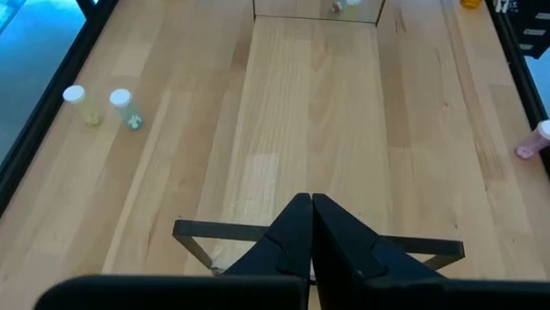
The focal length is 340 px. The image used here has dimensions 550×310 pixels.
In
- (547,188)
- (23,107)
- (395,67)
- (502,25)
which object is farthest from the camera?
(23,107)

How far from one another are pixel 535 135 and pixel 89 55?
0.682 m

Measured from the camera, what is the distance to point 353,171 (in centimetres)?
41.1

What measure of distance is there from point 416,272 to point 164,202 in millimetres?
414

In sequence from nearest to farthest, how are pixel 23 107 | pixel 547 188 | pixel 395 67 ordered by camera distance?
pixel 547 188 < pixel 395 67 < pixel 23 107

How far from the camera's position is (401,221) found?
0.426m

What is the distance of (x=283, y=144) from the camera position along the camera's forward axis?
1.413ft

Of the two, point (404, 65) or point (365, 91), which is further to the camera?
point (404, 65)

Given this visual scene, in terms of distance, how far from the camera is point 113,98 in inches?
17.45

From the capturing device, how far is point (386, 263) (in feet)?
0.204

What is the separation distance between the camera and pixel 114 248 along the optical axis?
0.405 m

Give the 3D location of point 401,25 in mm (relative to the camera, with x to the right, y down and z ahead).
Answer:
(232, -237, 615)

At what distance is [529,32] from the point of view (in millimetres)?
766

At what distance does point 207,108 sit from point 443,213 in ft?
1.178

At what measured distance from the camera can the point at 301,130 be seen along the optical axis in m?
0.441

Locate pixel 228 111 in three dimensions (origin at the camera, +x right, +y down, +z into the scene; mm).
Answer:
(-70, -64, 510)

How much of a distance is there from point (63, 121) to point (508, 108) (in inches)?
26.61

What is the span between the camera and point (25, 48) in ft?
4.871

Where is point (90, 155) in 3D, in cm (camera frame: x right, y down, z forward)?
(-25.4, 0.0, 47.0)

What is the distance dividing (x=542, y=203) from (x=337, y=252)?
0.503 meters

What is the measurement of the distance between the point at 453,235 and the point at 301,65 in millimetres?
306

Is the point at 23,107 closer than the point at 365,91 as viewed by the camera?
No
